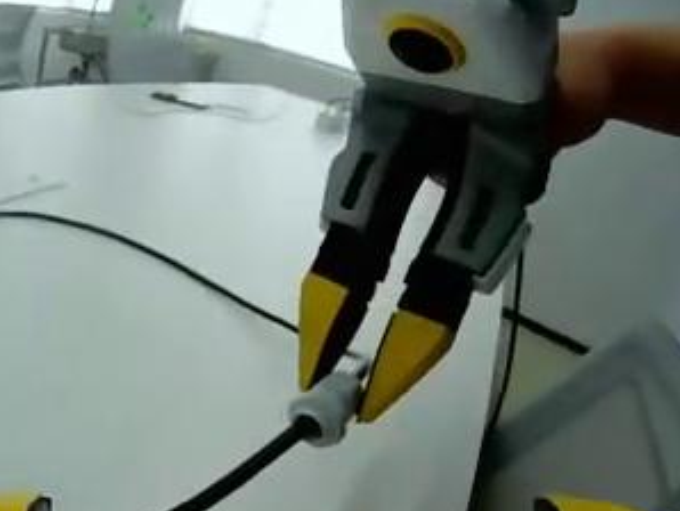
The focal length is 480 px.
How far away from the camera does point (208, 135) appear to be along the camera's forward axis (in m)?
1.00

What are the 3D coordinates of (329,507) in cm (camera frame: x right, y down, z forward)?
(-0.4, 15.6, 27.1)

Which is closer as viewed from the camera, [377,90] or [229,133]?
[377,90]

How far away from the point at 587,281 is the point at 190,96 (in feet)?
6.63

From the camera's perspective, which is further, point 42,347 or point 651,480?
point 42,347

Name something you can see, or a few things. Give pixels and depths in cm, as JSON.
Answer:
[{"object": "gland", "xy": [327, 402], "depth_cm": 17.1}]

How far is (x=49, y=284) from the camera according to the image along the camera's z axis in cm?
37.3

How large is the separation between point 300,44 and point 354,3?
8.809 feet

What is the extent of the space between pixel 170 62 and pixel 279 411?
1976 millimetres

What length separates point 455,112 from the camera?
0.18 m

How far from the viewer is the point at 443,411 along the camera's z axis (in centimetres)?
39.5

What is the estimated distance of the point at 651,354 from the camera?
0.998ft

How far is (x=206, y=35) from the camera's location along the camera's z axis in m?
2.75

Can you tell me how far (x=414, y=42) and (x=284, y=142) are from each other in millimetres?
1017

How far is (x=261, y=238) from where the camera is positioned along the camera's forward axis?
599 millimetres

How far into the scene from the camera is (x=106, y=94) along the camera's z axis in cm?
115.7

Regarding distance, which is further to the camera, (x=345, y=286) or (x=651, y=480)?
(x=651, y=480)

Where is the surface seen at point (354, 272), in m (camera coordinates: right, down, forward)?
(0.006, 0.007, 0.192)
